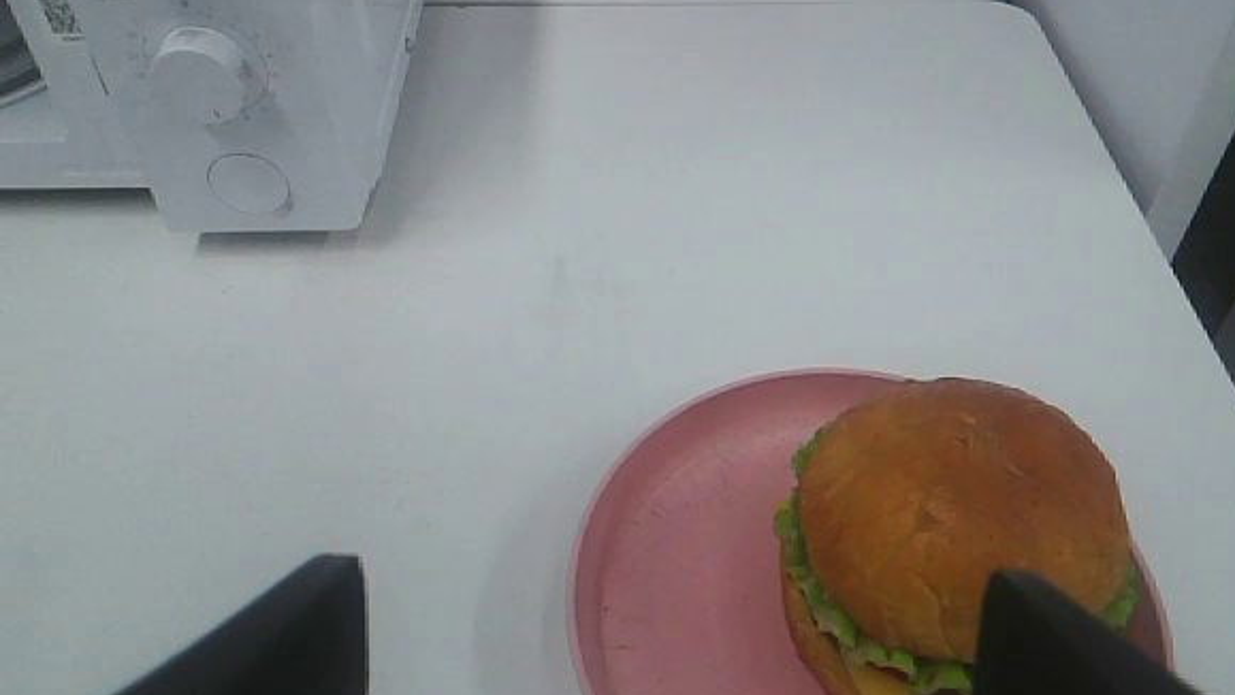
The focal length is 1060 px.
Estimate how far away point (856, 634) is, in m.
0.329
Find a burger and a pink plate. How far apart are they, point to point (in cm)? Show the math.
Burger: pixel (958, 546), depth ≈ 31.0 cm
Pink plate: pixel (683, 655), depth ≈ 38.0 cm
Offset in the image plane ≈ 9.5 cm
Depth offset = 38.0 - 31.0 = 7.0 cm
Straight-line distance = sqrt(offset in the image plane^2 + depth offset^2) = sqrt(9.5^2 + 7.0^2) = 11.8 cm
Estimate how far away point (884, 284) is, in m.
0.522
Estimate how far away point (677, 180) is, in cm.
57.6
